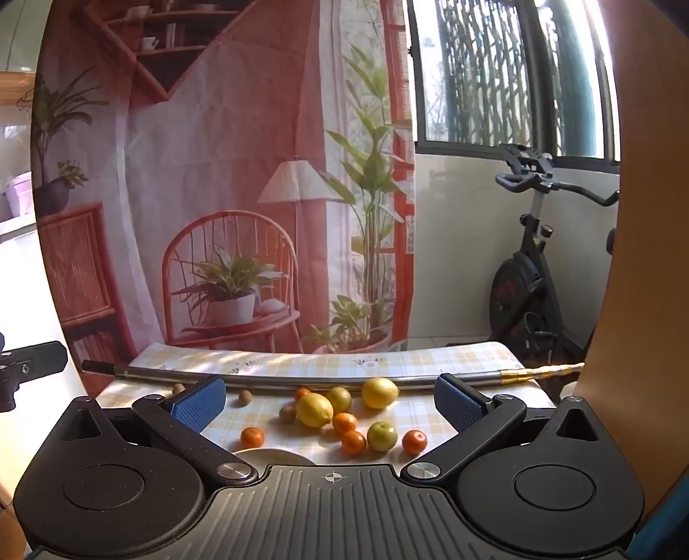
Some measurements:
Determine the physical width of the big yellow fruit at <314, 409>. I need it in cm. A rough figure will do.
Around 6 cm
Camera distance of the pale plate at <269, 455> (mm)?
Around 426 mm
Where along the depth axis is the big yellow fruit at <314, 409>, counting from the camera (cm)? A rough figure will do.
Around 49 cm
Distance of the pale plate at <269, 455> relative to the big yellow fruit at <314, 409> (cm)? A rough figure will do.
Around 11 cm
